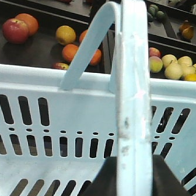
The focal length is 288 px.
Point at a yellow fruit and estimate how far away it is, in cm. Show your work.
Pixel: (66, 34)
Endpoints: (55, 37), (75, 32)
Apparent size = √((75 − 55)² + (37 − 32)²) = 21 px
Physical size ≈ 8.4 cm
Distance = focal length × physical size ÷ apparent size = 288 × 8.4 ÷ 21 = 115.2 cm
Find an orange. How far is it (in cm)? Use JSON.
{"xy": [28, 22], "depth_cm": 115.2}
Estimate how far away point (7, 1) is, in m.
1.264
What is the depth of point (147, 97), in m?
0.119
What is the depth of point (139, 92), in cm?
12.0
